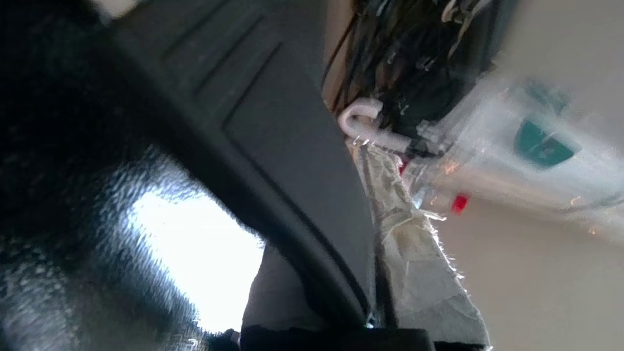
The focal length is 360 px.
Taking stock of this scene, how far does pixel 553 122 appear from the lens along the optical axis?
1.624 feet

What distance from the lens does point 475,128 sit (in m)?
0.498

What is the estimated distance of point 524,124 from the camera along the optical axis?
493 mm

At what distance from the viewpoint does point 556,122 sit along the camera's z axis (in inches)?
19.51

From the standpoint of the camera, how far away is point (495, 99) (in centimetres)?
49.4

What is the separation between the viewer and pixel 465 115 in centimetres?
50.0

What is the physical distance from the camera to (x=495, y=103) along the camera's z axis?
1.620 ft
